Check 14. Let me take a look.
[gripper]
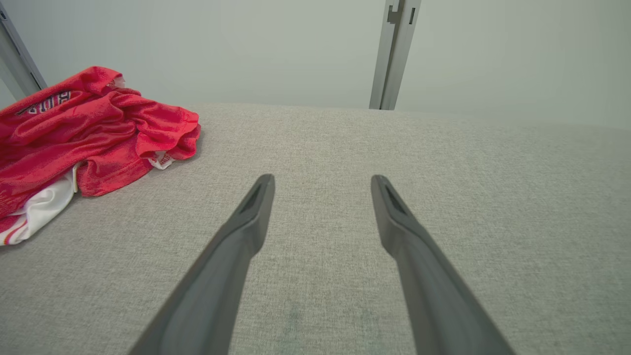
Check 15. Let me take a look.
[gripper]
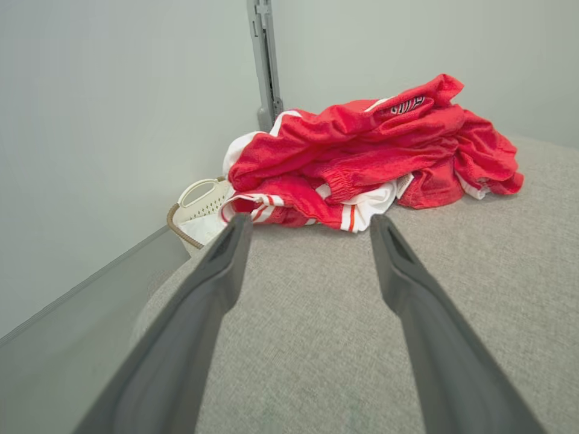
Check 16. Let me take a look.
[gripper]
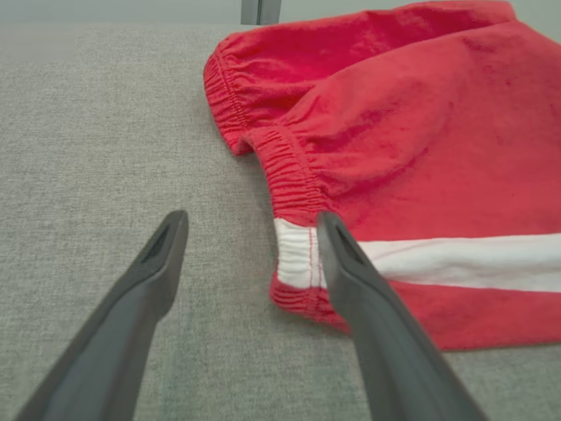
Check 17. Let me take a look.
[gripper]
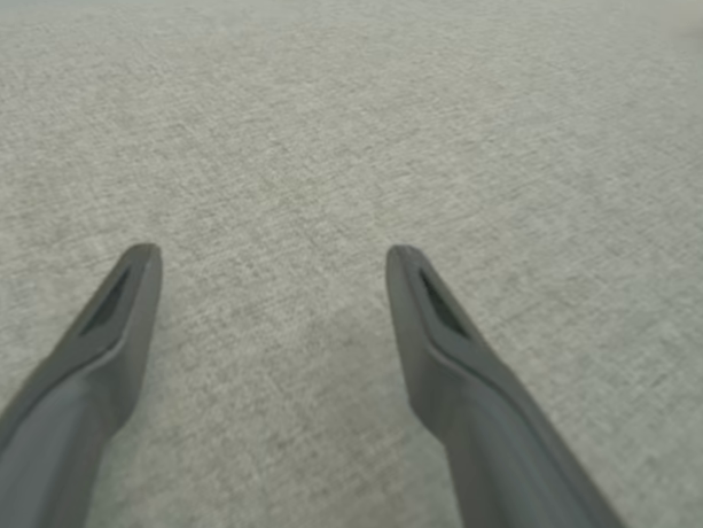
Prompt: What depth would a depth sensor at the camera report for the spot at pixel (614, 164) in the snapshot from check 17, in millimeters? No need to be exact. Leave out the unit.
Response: 183

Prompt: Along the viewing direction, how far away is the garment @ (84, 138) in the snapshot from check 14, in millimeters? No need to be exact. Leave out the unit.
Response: 227

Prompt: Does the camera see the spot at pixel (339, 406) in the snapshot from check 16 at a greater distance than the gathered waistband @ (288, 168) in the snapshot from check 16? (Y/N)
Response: N

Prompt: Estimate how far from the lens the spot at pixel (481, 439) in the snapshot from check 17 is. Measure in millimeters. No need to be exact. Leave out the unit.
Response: 74

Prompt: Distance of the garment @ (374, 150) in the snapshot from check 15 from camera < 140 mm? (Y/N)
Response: N

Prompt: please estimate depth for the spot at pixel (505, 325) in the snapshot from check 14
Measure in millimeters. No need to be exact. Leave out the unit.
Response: 154

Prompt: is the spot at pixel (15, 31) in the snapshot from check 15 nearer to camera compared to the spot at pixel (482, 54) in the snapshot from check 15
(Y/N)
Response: Y

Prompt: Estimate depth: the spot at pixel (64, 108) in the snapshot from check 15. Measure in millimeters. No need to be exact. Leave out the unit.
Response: 485

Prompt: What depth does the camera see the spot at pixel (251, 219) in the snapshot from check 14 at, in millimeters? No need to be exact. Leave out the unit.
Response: 81

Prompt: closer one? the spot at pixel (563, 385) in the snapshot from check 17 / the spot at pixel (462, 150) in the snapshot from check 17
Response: spot at pixel (563, 385) in the snapshot from check 17

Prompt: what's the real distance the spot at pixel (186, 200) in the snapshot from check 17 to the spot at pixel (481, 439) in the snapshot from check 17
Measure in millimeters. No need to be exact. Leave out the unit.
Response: 84

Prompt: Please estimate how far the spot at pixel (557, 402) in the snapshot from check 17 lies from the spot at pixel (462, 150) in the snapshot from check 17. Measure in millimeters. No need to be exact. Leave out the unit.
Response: 83

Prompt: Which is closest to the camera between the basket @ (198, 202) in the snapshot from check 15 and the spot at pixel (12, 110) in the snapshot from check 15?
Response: spot at pixel (12, 110) in the snapshot from check 15

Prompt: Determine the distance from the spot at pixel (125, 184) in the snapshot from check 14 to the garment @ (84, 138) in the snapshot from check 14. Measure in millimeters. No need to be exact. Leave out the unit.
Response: 58

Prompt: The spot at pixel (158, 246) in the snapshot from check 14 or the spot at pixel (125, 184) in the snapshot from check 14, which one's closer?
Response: spot at pixel (158, 246) in the snapshot from check 14

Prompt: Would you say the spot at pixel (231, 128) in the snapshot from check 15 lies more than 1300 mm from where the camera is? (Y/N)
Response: N

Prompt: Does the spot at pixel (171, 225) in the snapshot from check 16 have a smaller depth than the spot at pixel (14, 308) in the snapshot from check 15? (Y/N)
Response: Y

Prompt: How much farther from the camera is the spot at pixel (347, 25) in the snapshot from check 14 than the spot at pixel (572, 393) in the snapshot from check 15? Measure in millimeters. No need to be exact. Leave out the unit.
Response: 428

